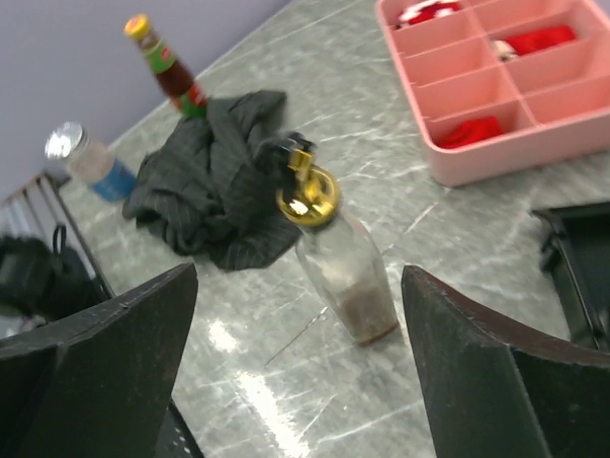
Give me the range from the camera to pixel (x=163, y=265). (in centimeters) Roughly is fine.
I'd say 56 centimeters.
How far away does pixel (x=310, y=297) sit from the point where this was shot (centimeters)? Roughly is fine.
About 48 centimeters from the camera.
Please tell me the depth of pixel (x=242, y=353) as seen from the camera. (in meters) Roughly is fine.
About 0.47 meters.
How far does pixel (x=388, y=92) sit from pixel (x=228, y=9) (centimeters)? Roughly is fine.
Somewhere around 38 centimeters.
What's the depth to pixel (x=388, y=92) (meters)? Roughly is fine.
About 0.59 meters from the camera.
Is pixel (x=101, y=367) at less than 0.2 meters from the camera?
Yes.
